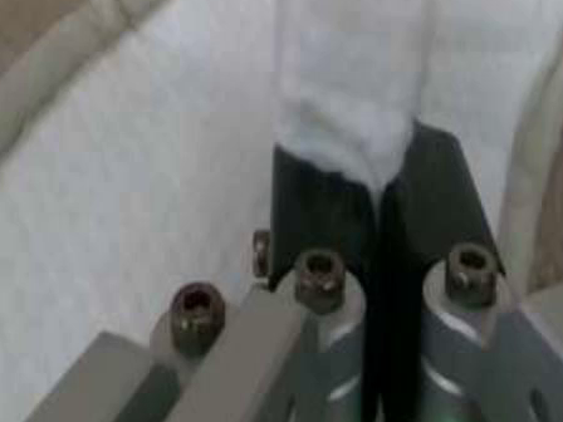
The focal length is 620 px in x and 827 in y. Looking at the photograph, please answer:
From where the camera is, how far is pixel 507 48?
13.2 cm

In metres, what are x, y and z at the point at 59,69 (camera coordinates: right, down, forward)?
(-0.057, -0.028, 0.157)

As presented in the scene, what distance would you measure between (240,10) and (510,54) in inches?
2.46

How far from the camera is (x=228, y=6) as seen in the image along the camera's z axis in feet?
0.476

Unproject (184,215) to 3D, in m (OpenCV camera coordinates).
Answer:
(-0.023, 0.000, 0.145)

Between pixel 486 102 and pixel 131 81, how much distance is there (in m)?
0.086

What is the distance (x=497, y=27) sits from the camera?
132mm

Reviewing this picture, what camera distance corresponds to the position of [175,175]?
0.482 feet

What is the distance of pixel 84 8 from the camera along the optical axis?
0.159 metres

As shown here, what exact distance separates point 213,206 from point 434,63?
0.056 metres

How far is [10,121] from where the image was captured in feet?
0.526

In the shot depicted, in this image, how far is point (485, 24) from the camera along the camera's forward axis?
132 mm

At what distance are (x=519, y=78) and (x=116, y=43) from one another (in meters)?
0.098

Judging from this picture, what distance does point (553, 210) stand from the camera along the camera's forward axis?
0.138 m

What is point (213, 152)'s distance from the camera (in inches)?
5.70

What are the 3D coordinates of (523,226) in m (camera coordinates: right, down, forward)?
(0.053, 0.002, 0.133)
